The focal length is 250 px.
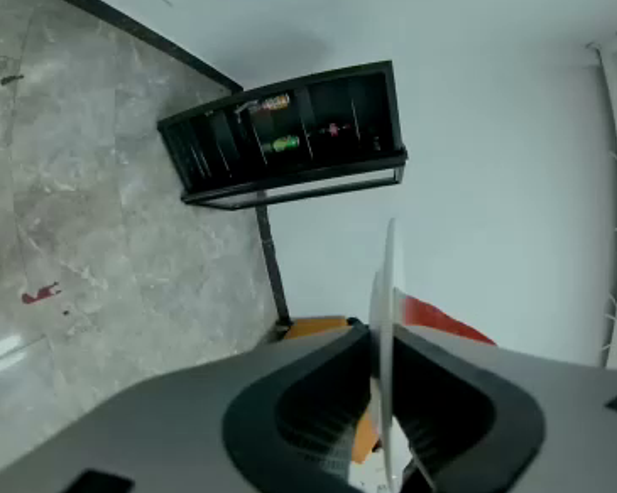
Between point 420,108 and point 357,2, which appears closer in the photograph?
point 357,2

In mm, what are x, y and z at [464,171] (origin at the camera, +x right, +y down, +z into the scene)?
(905, -433, 1264)

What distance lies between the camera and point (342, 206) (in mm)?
1566

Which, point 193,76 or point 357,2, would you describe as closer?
point 357,2

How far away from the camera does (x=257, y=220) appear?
1846 mm

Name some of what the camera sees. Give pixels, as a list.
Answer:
- watermelon [445,321]
- plate [384,296]

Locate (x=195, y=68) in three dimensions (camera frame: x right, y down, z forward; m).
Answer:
(-0.688, -0.947, 1.221)

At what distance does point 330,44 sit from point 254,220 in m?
1.224

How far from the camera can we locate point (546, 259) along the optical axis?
119.6 centimetres

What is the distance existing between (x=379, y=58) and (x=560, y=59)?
1.257 metres

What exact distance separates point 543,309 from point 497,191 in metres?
0.921

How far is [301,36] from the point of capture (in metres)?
1.044

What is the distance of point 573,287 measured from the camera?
1.160 meters

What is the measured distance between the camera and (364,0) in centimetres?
76.1

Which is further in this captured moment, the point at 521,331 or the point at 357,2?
the point at 521,331

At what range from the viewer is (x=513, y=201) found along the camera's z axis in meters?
1.200

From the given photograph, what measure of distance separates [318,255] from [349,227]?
287mm

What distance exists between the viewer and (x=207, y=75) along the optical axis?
1376mm
